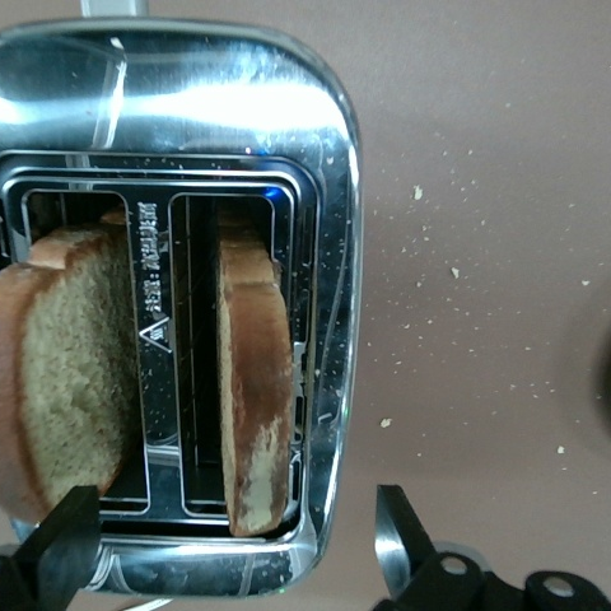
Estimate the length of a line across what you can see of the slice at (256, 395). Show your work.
True span ≈ 11.4 cm
Edge pixels: (250, 222), (261, 532)
Span in the image = √((261 - 250)² + (532 - 222)²) = 310 px
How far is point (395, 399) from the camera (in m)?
0.399
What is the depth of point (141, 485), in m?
0.216
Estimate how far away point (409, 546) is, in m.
0.115
